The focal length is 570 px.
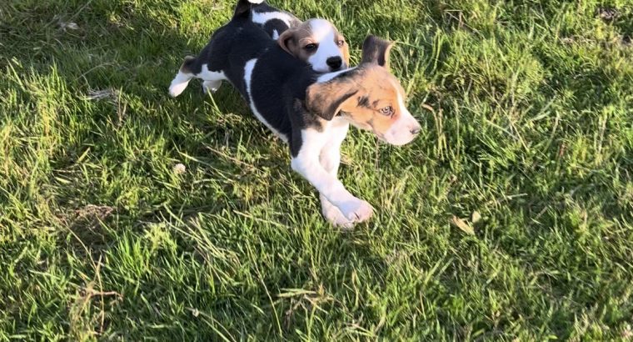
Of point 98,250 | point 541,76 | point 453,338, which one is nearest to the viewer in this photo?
point 453,338

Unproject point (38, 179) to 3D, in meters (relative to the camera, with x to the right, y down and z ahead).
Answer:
(-1.51, 0.05, 3.09)

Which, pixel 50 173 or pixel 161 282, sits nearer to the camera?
pixel 161 282

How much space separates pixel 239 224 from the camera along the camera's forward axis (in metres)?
2.81

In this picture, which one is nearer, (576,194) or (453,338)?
(453,338)

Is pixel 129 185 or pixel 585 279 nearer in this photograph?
pixel 585 279

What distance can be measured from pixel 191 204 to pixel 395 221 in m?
1.09

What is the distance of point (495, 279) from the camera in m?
2.58

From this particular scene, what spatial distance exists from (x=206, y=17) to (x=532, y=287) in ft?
9.37

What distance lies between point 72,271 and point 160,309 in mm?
502

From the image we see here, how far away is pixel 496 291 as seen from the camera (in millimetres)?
2527

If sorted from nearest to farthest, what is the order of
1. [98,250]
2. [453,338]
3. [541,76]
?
1. [453,338]
2. [98,250]
3. [541,76]

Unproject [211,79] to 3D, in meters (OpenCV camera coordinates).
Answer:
(-0.63, -0.54, 3.38)

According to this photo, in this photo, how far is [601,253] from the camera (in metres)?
2.65

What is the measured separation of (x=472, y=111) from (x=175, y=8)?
2282 mm

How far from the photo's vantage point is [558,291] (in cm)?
257

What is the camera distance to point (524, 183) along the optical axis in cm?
301

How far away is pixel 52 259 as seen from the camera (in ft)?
9.02

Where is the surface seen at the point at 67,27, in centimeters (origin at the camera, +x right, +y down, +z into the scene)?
(-183, -105, 416)

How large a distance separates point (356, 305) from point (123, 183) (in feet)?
4.83

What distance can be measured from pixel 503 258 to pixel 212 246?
137 cm

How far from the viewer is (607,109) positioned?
3240mm

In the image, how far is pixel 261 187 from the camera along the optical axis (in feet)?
10.0
